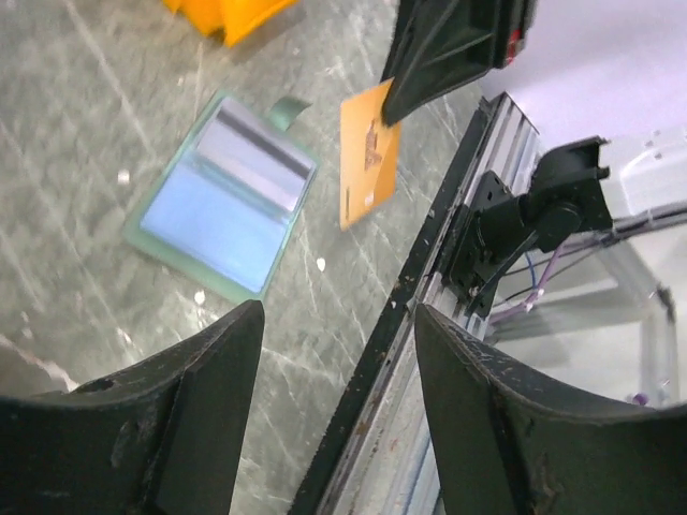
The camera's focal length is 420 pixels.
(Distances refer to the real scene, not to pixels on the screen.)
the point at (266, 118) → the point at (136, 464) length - 33.8 cm
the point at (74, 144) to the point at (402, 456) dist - 33.4 cm
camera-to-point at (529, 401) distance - 6.8 cm
